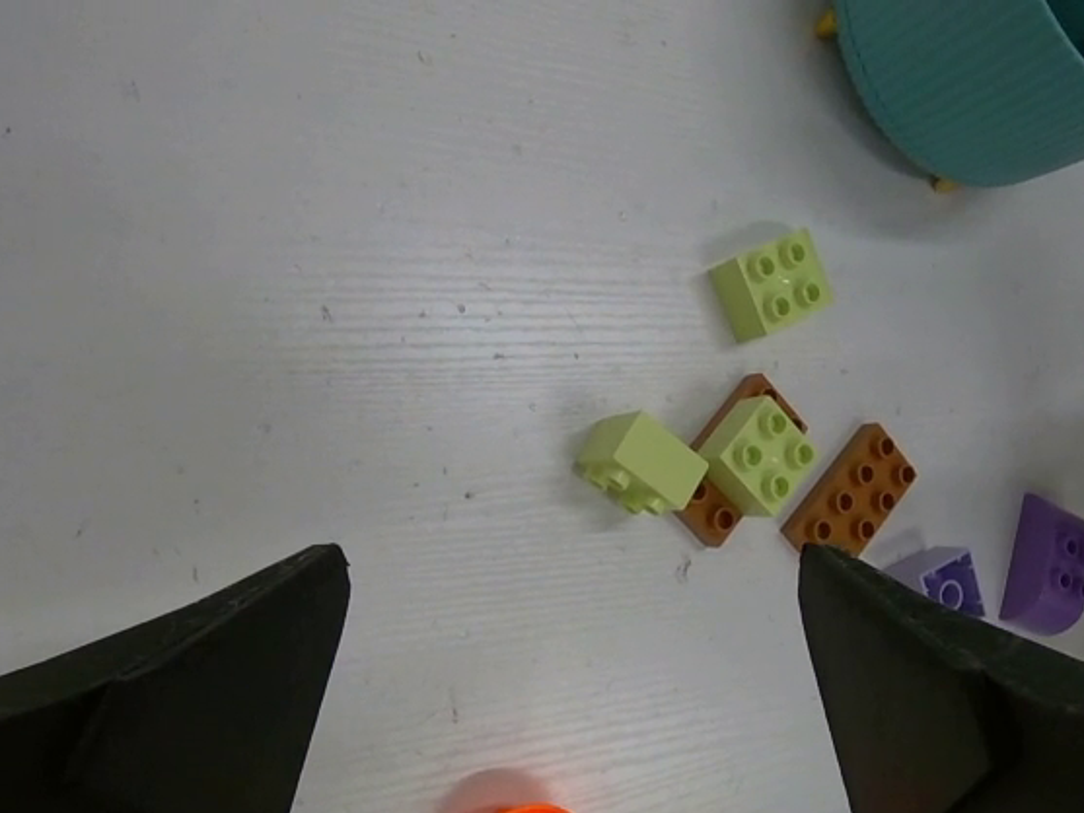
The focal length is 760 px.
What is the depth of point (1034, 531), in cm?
35.8
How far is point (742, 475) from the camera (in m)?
0.269
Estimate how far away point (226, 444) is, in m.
0.226
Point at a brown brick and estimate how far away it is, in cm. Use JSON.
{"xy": [851, 489], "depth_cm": 31.3}
